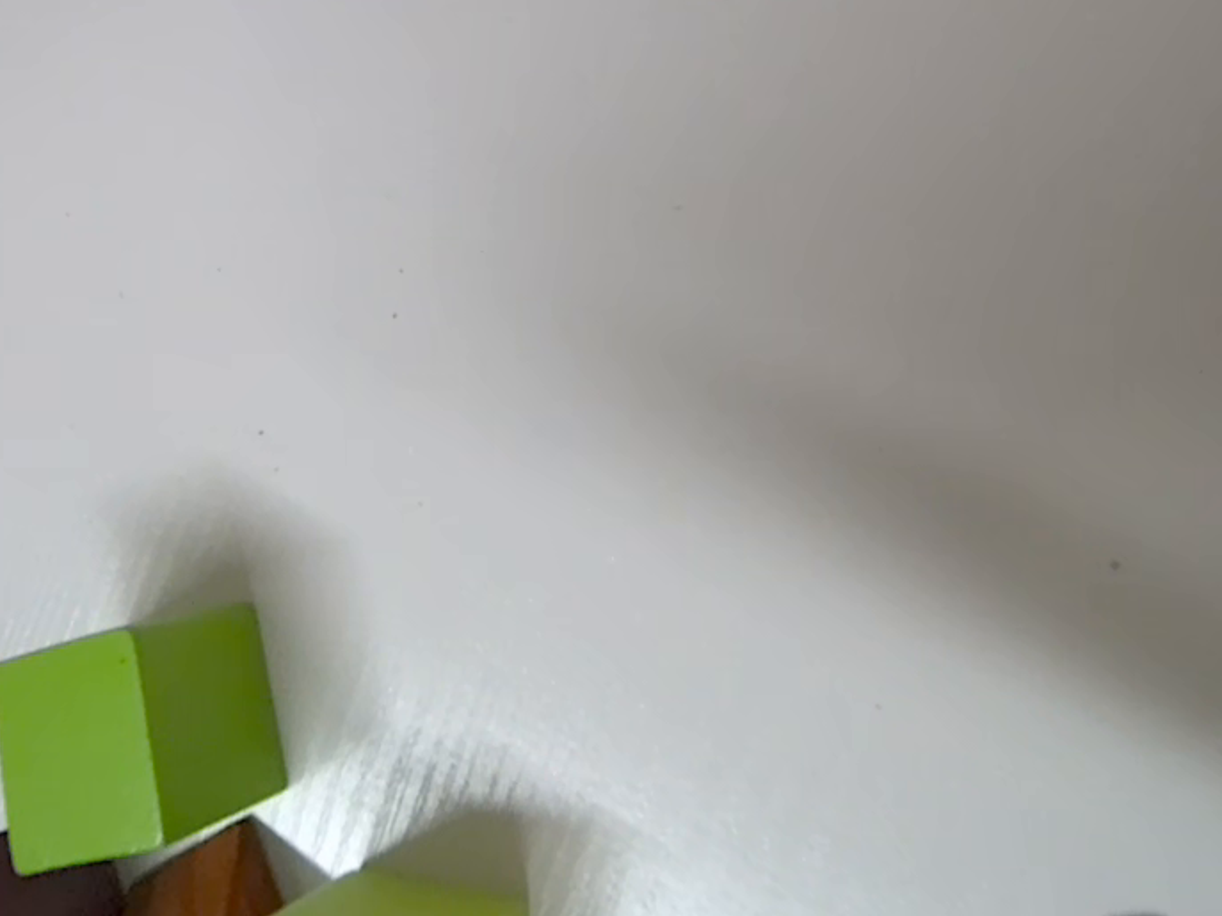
Can u tell how long the green cube seen at <132, 714> is
[inches]
Approx. 1.6 inches.

